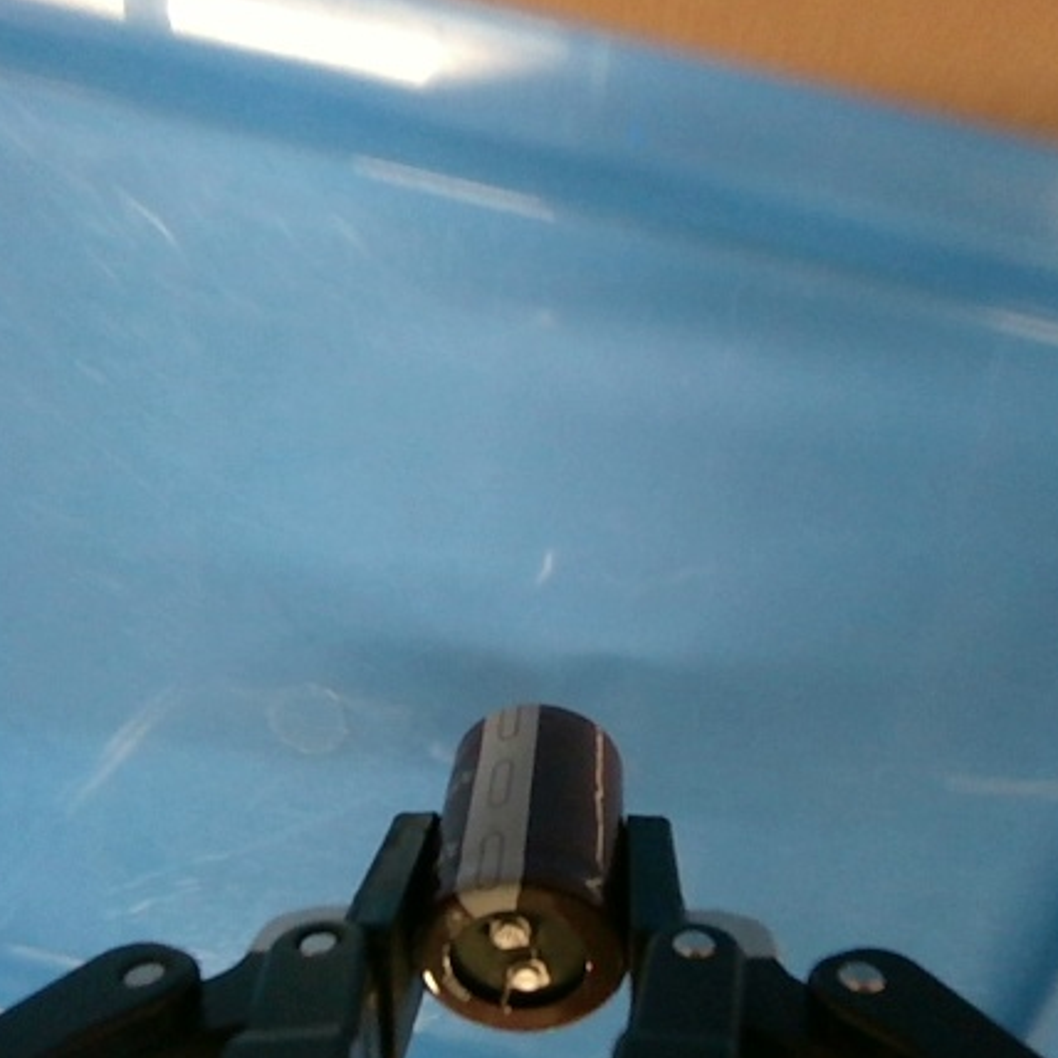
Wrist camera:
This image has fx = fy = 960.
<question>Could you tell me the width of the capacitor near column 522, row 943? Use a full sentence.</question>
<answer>Measured across, the capacitor near column 522, row 943 comes to 2.5 cm.</answer>
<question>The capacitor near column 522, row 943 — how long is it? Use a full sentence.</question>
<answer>The estimate for the length of the capacitor near column 522, row 943 is 5.0 cm.</answer>
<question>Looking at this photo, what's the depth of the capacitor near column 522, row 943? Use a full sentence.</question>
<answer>Along the camera's viewing axis, the capacitor near column 522, row 943 is 13.1 cm out.</answer>
